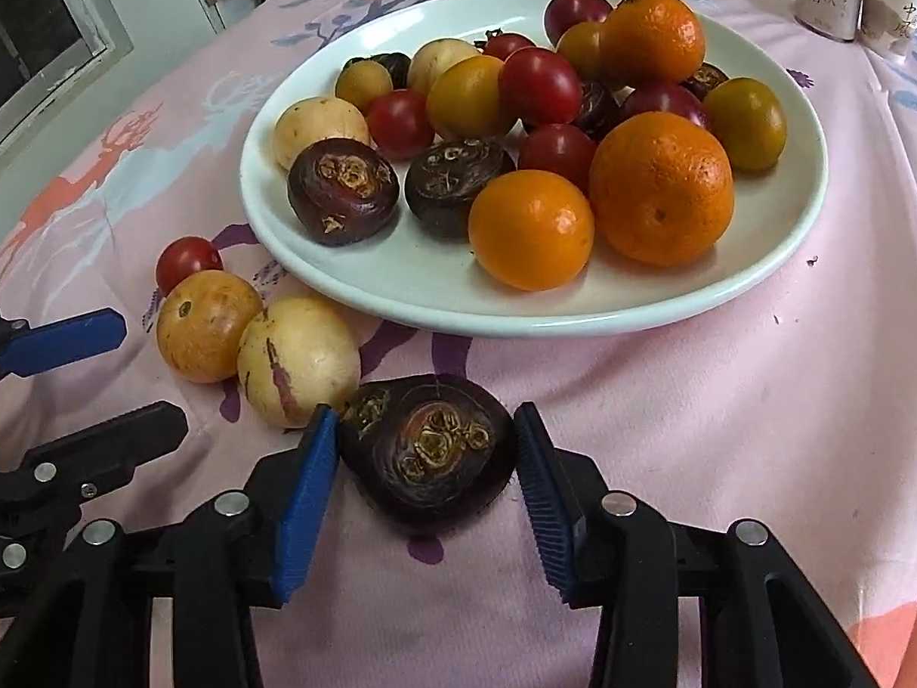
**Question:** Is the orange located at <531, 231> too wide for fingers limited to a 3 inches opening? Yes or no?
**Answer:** no

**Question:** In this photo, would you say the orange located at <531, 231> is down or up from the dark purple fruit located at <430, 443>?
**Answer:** up

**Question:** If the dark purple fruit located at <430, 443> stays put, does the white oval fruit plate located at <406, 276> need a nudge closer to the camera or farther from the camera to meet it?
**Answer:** closer

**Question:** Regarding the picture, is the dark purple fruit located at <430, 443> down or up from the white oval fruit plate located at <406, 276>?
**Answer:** down

